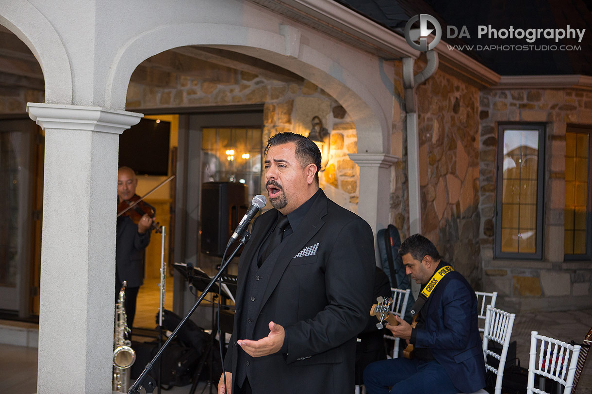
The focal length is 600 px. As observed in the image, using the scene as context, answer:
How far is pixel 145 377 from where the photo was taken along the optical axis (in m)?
2.11

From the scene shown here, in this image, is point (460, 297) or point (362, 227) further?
point (460, 297)

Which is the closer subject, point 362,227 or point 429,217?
point 362,227

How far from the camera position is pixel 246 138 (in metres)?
5.70

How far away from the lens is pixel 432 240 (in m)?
5.69

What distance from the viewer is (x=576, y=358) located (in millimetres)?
2439

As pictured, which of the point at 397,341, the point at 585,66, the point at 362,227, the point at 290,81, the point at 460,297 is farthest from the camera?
the point at 585,66

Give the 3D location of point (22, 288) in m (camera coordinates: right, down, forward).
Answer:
(-2.80, 0.93, 6.11)

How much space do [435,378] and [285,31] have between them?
222 cm

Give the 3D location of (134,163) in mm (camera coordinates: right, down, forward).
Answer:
(-1649, -346, 6102)

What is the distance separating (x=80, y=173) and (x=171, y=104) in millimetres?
3413

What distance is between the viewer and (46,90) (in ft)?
8.52

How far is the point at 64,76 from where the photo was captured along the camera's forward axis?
2.54 metres

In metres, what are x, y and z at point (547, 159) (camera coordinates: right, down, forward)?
(2.94, -0.44, 7.00)

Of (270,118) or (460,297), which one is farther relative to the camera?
(270,118)

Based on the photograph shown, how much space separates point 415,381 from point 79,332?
166cm

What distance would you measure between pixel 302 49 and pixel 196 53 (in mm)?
915

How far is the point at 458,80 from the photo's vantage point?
635 centimetres

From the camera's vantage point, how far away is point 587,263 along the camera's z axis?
23.3ft

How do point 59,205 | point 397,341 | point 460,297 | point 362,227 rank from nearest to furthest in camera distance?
point 362,227 → point 59,205 → point 460,297 → point 397,341

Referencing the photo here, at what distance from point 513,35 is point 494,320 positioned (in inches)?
172

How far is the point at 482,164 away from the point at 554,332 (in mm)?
2190

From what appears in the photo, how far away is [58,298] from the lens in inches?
101
